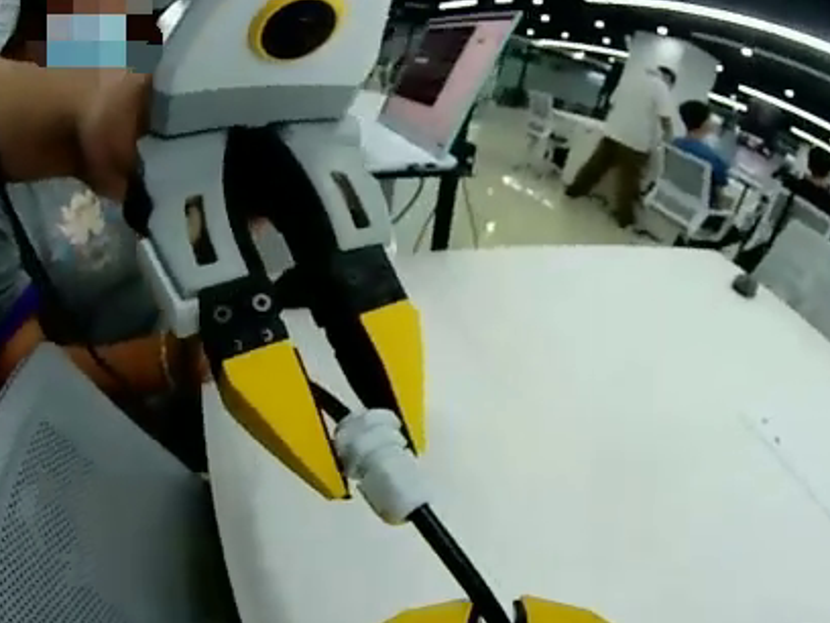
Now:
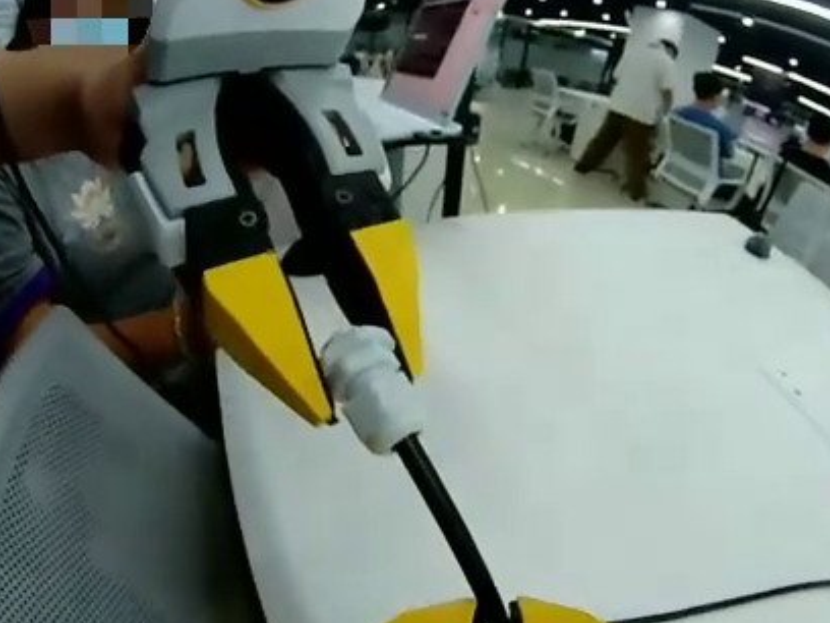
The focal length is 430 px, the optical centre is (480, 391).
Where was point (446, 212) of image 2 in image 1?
[437, 241]
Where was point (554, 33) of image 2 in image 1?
[553, 54]
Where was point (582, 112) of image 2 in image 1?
[576, 137]
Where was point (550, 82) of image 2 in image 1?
[545, 104]
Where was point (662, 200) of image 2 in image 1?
[650, 228]
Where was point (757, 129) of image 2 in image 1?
[749, 159]
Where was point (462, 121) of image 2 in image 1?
[458, 153]
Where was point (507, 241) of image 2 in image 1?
[502, 277]
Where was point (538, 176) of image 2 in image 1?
[528, 197]
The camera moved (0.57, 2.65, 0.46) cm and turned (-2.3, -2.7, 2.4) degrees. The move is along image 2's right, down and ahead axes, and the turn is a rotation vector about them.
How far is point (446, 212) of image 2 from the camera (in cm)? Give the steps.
In image 1: (437, 241)
Lens distortion: too large to triangulate
Depth ≈ 76.6 cm
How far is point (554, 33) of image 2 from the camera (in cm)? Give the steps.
In image 1: (553, 54)
Lens distortion: too large to triangulate
Depth ≈ 390.2 cm
